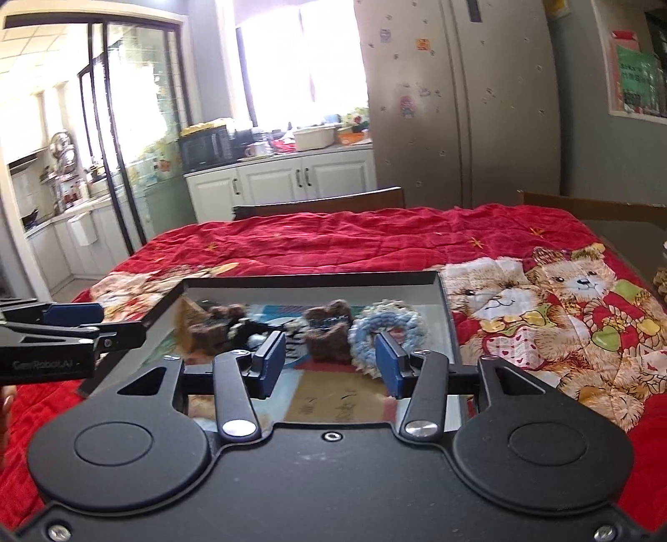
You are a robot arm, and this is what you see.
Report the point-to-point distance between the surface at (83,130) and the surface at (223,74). roughly 2.31 meters
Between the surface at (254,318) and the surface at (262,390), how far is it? Around 0.26 meters, point to point.
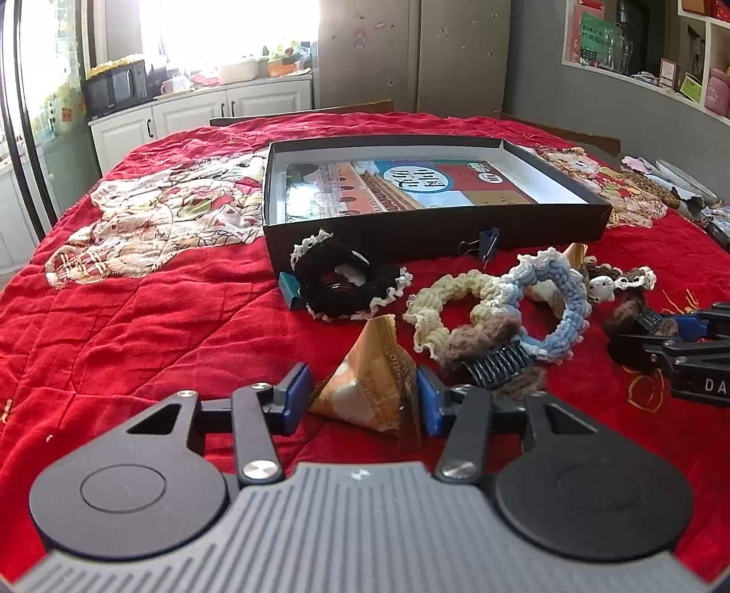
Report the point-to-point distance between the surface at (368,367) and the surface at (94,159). roughly 2.40 meters
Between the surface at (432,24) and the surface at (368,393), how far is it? Around 1.60 meters, point to point.
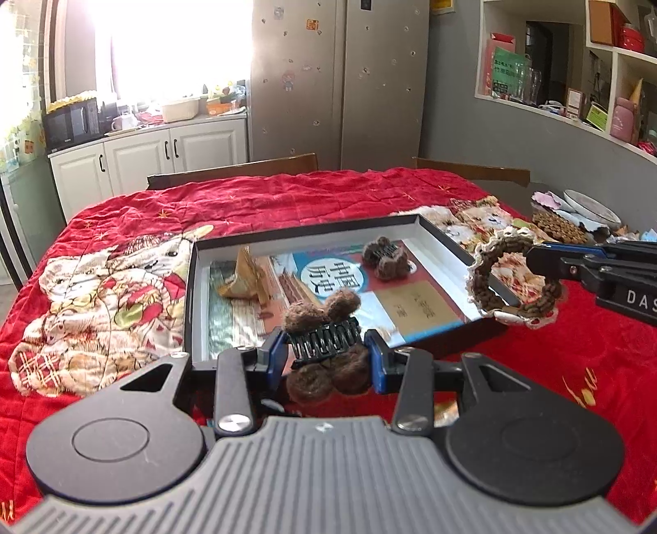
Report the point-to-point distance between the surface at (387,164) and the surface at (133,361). roughly 1.56 meters
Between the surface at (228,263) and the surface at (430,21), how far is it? Around 1.76 meters, point to point.
